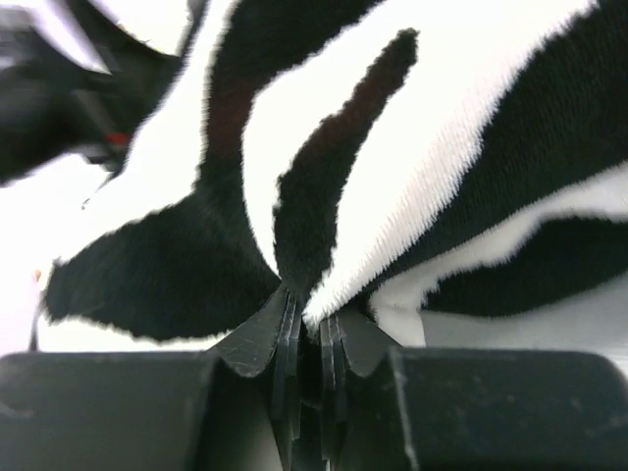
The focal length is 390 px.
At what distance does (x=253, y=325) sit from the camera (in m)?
0.095

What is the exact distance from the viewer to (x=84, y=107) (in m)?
0.217

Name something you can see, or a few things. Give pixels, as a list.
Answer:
- pillowcase [471, 118]

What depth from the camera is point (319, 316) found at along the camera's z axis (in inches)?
4.10

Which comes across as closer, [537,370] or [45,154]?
[537,370]

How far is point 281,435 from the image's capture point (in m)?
0.060

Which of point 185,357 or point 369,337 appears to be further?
point 369,337

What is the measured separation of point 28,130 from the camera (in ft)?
0.687

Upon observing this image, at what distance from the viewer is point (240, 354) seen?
7.6cm

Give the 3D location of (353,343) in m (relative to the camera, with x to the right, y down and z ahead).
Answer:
(0.009, 0.023, 0.082)

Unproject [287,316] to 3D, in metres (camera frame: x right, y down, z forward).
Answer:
(-0.007, 0.022, 0.101)

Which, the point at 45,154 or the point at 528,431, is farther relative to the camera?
the point at 45,154

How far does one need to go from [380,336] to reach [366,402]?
4.3cm

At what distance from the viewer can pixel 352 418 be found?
53 mm

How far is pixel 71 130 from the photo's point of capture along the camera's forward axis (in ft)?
0.734

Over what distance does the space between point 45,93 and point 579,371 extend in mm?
262

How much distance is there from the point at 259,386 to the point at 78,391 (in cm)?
1.8
